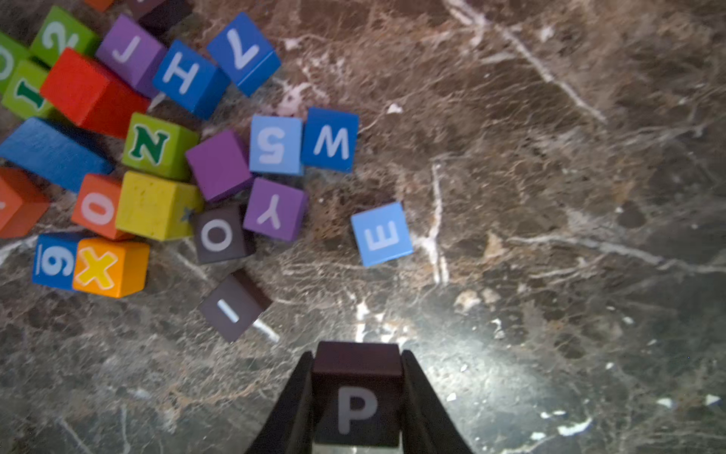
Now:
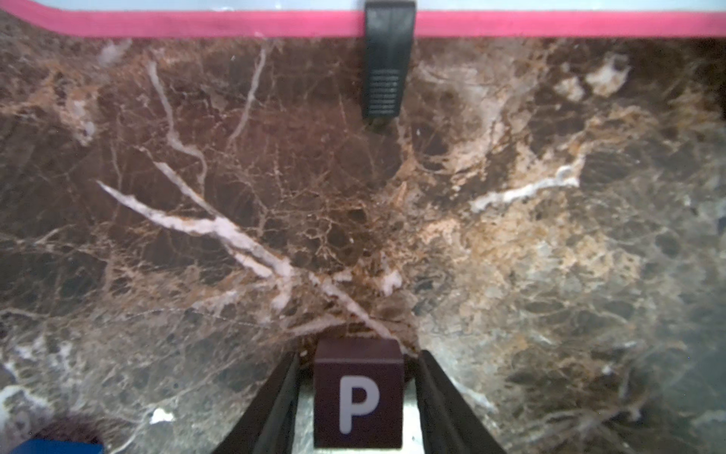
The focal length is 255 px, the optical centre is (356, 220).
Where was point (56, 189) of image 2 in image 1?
out of view
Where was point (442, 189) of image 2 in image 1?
out of view
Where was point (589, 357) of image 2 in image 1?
[671, 91]
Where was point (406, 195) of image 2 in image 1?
out of view
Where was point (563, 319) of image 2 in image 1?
[656, 65]
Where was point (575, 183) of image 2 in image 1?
out of view
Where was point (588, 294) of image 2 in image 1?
[675, 50]
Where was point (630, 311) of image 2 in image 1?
[702, 63]
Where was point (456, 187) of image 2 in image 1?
out of view
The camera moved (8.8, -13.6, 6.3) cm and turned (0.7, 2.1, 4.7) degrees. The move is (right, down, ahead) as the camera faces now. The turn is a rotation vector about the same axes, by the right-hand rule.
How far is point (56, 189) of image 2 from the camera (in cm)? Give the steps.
In image 1: out of view, so can't triangulate
Estimated depth ≈ 9.6 cm
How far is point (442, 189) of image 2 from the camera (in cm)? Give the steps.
In image 1: out of view, so can't triangulate
Estimated depth ≈ 9.7 cm
